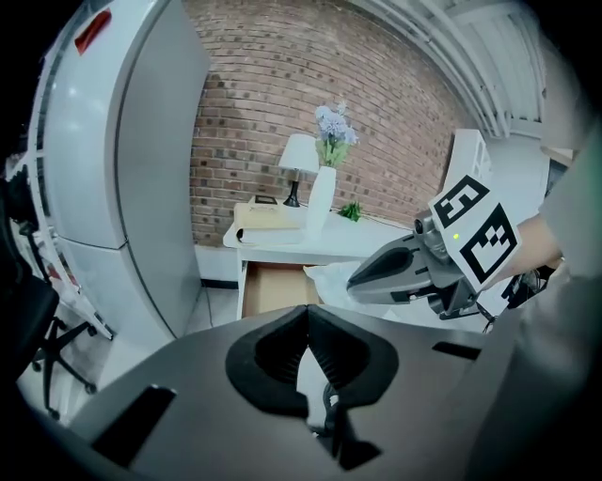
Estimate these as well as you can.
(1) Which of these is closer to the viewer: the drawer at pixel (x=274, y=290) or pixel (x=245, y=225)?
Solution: pixel (x=245, y=225)
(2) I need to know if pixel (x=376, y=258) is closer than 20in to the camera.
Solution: yes
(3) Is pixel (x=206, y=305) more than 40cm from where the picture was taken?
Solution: yes
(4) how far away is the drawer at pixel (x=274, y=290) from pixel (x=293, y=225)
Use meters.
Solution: 0.292
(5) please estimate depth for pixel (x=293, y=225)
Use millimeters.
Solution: 363
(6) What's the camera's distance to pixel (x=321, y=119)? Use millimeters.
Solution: 297
